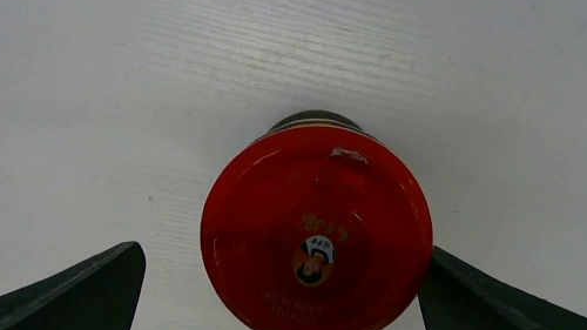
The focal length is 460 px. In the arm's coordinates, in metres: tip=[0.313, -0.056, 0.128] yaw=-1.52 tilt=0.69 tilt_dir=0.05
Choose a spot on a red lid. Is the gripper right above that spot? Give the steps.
Red lid: pixel (316, 236)
Spot straight below the gripper: (278, 253)
Error right in the picture ~ 0.012 m
Error up in the picture ~ 0.011 m
Picture right, in the arm's axes = (cos(yaw), sin(yaw)) = (cos(-1.52), sin(-1.52)) = (0.051, -0.999)
Picture up, in the arm's axes = (-sin(yaw), cos(yaw)) = (0.999, 0.051)
Move = error right * picture right + error up * picture up = 0.012 * (0.051, -0.999) + 0.011 * (0.999, 0.051) = (0.012, -0.011) m
New position = tip + move = (0.313, -0.056) + (0.012, -0.011) = (0.325, -0.067) m
Distance to move = sqrt(0.012**2 + (-0.011)**2) = 0.016 m
Lined up (within 0.02 m)? 0.016 < 0.02, so yes
